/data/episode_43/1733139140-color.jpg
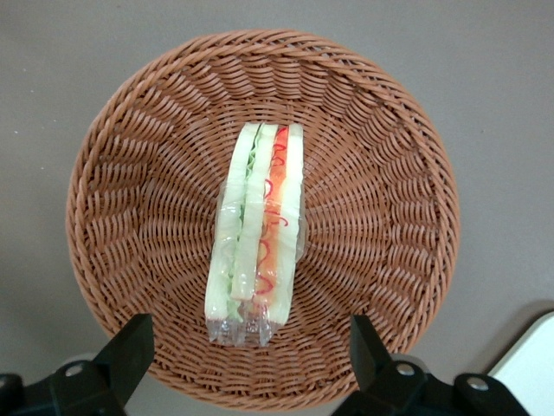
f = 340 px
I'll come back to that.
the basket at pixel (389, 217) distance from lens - 289 mm
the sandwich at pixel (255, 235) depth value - 194 mm
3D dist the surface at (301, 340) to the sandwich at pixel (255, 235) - 157 mm
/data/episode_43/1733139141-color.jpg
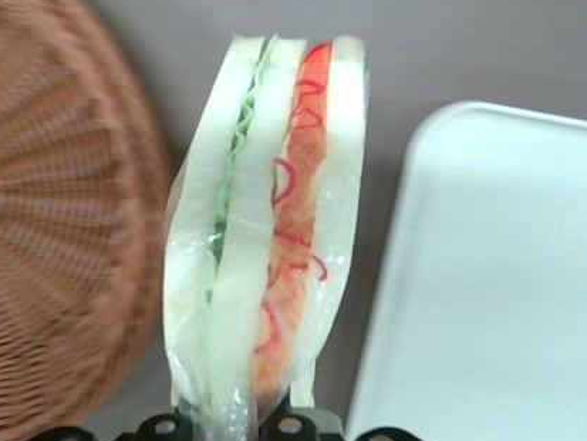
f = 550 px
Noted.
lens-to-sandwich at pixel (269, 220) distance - 146 mm
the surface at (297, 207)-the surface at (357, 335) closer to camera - the surface at (297, 207)
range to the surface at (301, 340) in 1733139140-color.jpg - 307 mm
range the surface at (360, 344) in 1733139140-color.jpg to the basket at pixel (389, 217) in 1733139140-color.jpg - 180 mm
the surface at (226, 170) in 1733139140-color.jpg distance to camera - 276 mm
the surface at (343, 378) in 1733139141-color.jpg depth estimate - 347 mm
